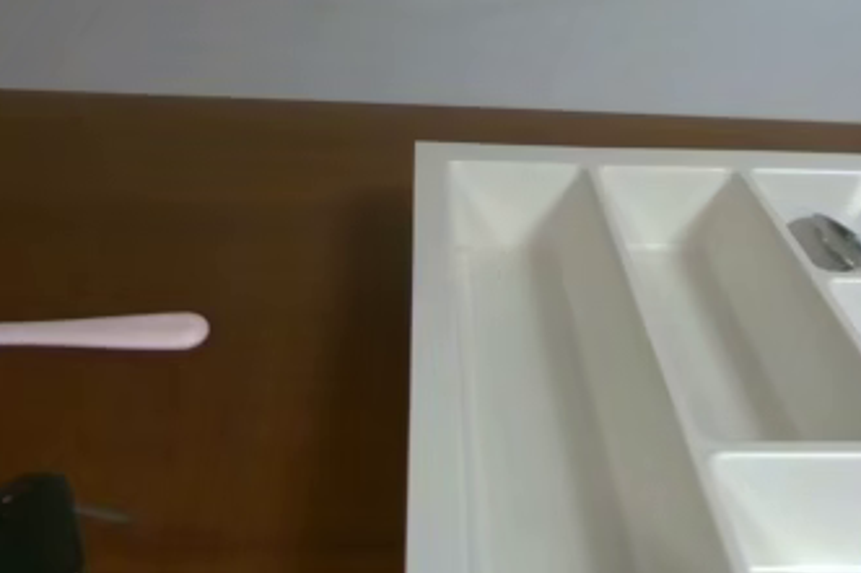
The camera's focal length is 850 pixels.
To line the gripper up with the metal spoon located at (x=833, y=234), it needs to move 19 cm to the right.
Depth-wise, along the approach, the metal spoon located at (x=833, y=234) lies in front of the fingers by 33 cm.
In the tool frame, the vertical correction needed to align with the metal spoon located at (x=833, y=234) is 14 cm down.
